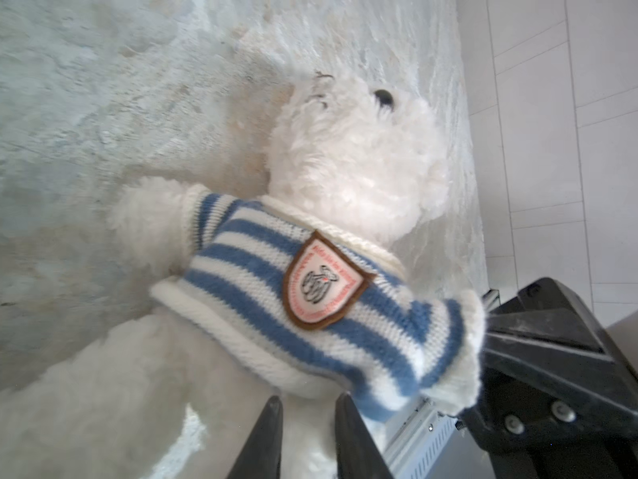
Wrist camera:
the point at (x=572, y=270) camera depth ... 60 cm.
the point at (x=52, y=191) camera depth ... 13 cm.
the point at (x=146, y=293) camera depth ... 16 cm.
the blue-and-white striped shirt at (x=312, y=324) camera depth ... 11 cm.
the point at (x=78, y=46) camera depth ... 15 cm.
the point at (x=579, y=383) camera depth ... 10 cm.
